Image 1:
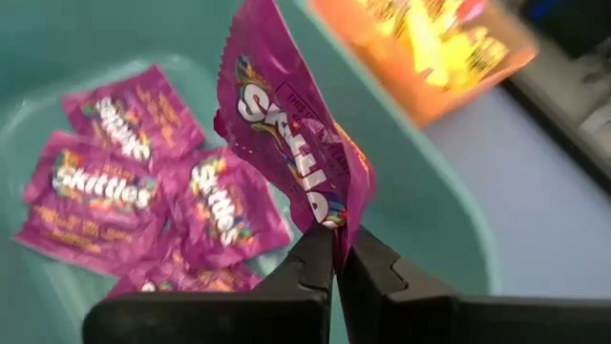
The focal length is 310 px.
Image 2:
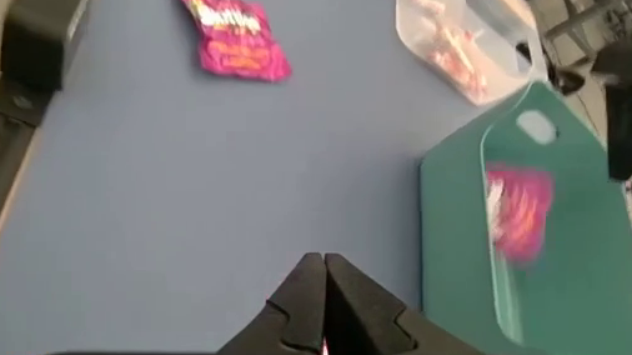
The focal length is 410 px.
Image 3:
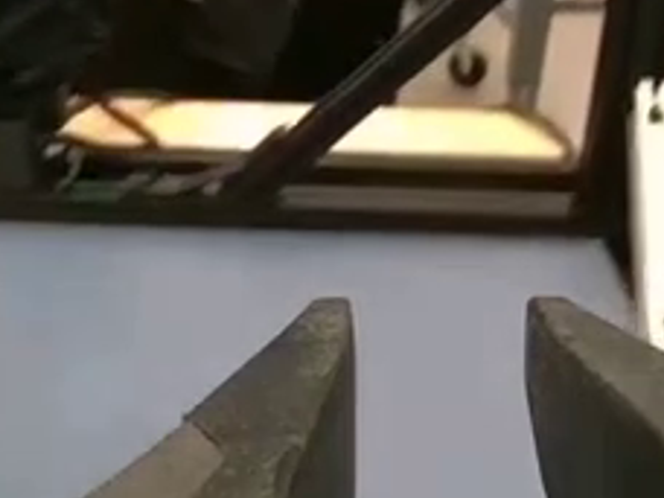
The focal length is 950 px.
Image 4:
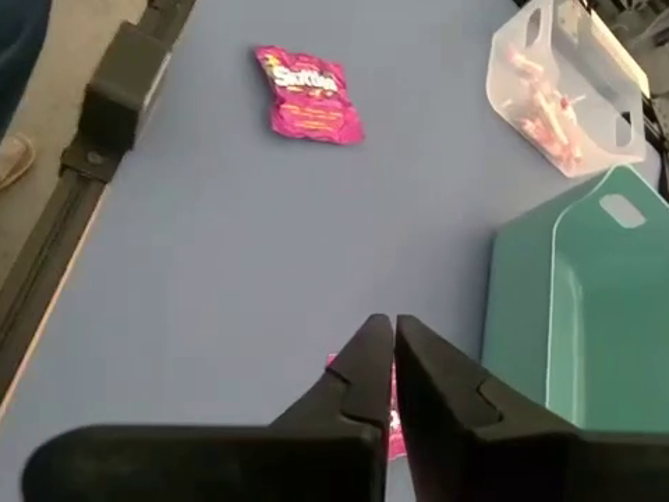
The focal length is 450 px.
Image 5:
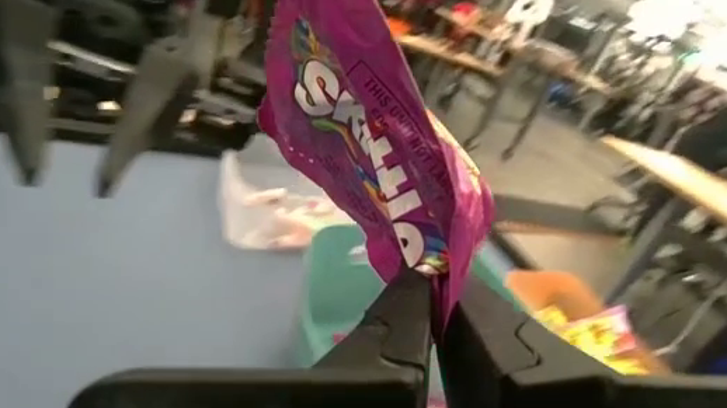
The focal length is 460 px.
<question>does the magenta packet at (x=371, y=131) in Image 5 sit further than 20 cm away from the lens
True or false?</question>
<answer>False.</answer>
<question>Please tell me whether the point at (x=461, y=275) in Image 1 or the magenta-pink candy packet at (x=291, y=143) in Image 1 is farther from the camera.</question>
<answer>The point at (x=461, y=275) in Image 1.</answer>
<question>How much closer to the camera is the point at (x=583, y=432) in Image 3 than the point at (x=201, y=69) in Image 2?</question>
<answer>18.7 cm.</answer>
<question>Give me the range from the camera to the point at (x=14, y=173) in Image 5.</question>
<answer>Around 49.3 cm.</answer>
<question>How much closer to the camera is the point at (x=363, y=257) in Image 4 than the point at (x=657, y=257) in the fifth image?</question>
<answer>235.1 cm.</answer>
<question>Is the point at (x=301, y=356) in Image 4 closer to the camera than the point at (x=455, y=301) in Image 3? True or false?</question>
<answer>True.</answer>
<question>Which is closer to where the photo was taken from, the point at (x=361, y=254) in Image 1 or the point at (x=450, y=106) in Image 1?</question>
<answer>The point at (x=361, y=254) in Image 1.</answer>
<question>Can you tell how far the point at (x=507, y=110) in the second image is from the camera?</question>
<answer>Around 33.7 cm.</answer>
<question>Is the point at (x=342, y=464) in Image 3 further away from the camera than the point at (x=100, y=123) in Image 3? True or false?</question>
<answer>False.</answer>
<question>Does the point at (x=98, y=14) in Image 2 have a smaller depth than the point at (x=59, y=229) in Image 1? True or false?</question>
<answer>False.</answer>
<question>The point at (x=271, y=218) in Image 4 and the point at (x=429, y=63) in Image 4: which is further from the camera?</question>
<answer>The point at (x=429, y=63) in Image 4.</answer>
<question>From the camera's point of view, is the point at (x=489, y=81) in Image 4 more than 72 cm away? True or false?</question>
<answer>False.</answer>
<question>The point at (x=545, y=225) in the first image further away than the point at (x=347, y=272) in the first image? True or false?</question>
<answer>True.</answer>
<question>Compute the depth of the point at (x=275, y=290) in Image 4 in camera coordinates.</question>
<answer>Around 28.4 cm.</answer>
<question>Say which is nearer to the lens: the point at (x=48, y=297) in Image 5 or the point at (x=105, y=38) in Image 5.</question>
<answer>The point at (x=105, y=38) in Image 5.</answer>
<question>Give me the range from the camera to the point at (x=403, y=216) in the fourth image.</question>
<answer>Around 36.3 cm.</answer>
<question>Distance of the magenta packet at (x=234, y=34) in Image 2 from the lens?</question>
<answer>Around 29.6 cm.</answer>
